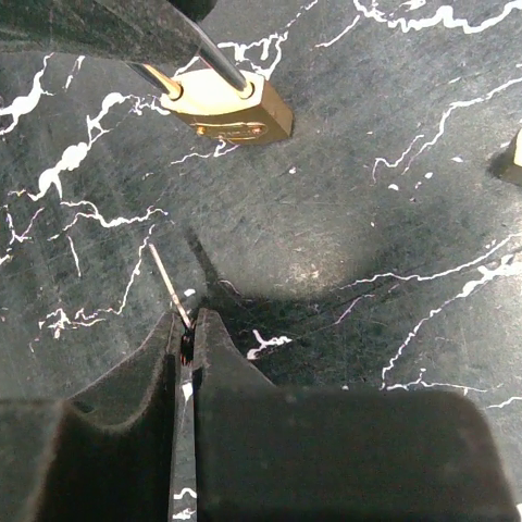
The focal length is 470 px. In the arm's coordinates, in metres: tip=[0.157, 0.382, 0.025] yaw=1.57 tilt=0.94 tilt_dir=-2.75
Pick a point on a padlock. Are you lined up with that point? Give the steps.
Padlock: at (222, 98)
Where the gripper would land if it went straight down: (206, 317)
Gap right in the picture ≈ 0.022 m
Gap up in the picture ≈ 0.061 m
Picture right, in the arm's axes = (cos(yaw), sin(yaw)) = (cos(1.57), sin(1.57)) = (0.001, 1.000)
Picture up, in the arm's axes = (-sin(yaw), cos(yaw)) = (-1.000, 0.001)
Move = gap right × picture right + gap up × picture up = 0.022 × (0.001, 1.000) + 0.061 × (-1.000, 0.001) = (-0.061, 0.022) m
Goal = tip + move = (0.157, 0.382) + (-0.061, 0.022) = (0.096, 0.404) m
Length of the move = √((-0.061)² + 0.022²) = 0.065 m
Lined up (within 0.02 m)? 0.065 ≥ 0.02, so no
